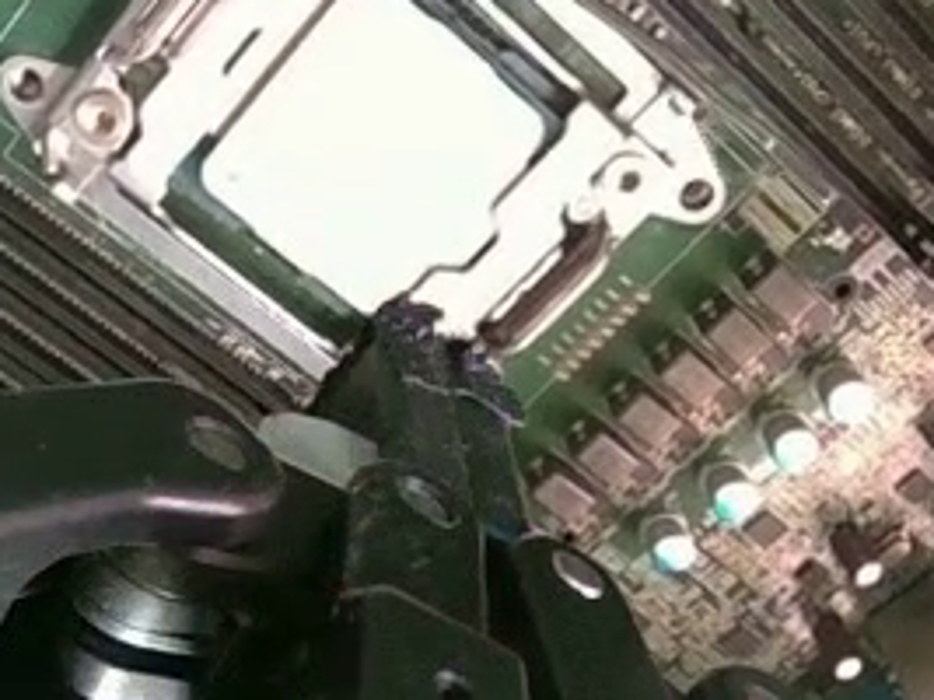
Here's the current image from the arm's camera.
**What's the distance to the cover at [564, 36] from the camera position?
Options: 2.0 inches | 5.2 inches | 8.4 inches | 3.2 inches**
8.4 inches

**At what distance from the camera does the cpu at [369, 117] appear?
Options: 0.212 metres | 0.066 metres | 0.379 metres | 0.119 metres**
0.212 metres

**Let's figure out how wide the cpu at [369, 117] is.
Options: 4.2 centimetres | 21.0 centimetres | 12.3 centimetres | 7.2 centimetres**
4.2 centimetres

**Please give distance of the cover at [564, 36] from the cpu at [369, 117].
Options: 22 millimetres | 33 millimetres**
33 millimetres

